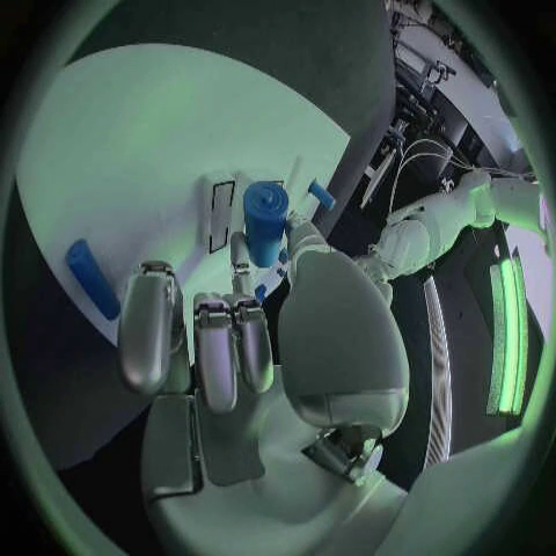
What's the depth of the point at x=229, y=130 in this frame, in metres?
0.085 m.

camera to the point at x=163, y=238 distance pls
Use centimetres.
9.6 cm.

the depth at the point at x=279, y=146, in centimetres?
12.9 cm.

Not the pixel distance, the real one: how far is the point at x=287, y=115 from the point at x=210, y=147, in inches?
3.0 in.

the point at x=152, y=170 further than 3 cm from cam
Yes.

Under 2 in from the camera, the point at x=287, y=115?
No.

